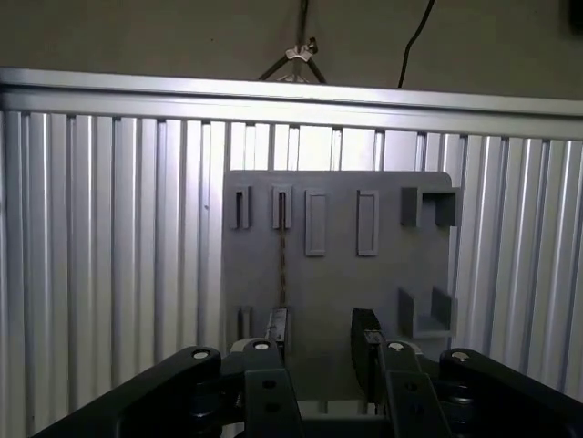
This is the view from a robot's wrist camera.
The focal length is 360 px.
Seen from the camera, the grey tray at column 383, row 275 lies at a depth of 13.0 inches.
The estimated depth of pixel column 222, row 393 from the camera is 4.1 inches.
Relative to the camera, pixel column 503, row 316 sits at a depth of 13.6 inches.
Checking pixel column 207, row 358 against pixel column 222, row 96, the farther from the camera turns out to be pixel column 222, row 96.
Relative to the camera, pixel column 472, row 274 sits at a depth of 13.5 inches.
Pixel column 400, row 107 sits 12.9 inches from the camera.
